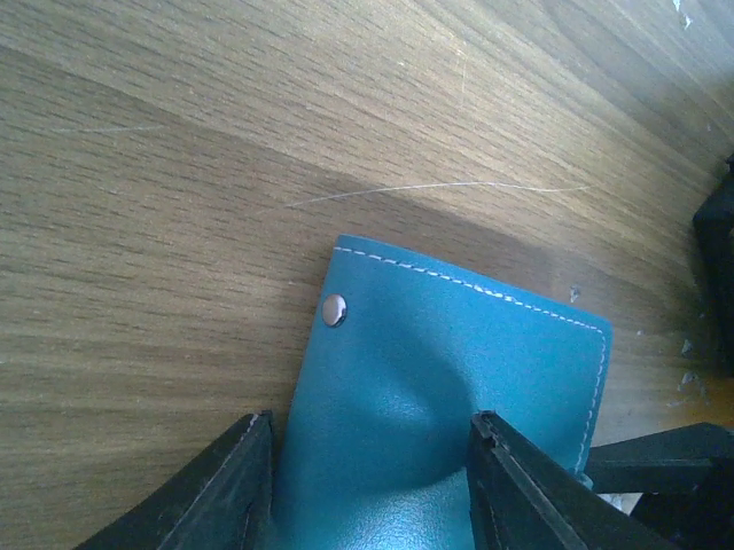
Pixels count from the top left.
> Range to the spot at pixel [393, 215]?
1. 7.7 cm
2. 10.8 cm
3. 15.2 cm
4. 5.5 cm
2.
> i need the depth for the spot at pixel [326, 321]
1. 22.2 cm
2. 8.9 cm
3. 14.1 cm
2.
> Please tell me the depth of the spot at pixel [319, 494] as seen from the camera.
1. 12.9 cm
2. 3.9 cm
3. 8.7 cm
4. 5.8 cm
3.
